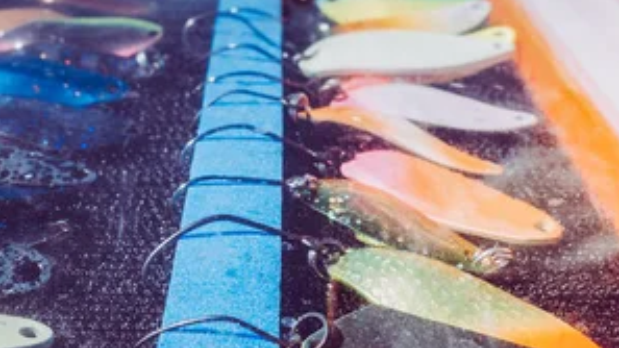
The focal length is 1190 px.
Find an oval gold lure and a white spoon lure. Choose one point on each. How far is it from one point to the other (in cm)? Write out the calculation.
Oval gold lure: at (467, 307), depth ≈ 12.5 cm
White spoon lure: at (403, 55), depth ≈ 17.5 cm
Offset across the image ≈ 3.3 cm
Depth offset = 17.5 − 12.5 = 5.0 cm
Straight-line distance = √(offset across the image² + depth offset²) = √(3.3² + 5.0²) = 6.0 cm
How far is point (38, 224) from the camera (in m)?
0.142
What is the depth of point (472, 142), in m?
0.157
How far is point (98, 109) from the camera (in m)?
0.166
